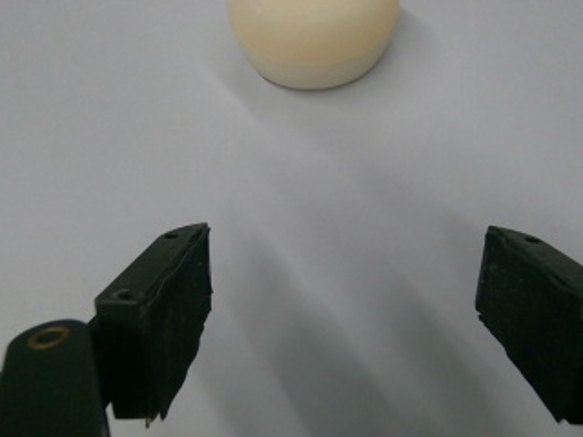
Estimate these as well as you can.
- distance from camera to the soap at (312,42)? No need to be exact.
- 14 centimeters.
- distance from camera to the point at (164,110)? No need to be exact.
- 16 centimeters.
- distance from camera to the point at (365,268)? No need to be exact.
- 13 centimeters.
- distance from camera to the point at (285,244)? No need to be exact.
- 14 centimeters.
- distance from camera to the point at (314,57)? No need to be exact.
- 14 centimeters.
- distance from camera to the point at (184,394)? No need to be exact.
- 12 centimeters.
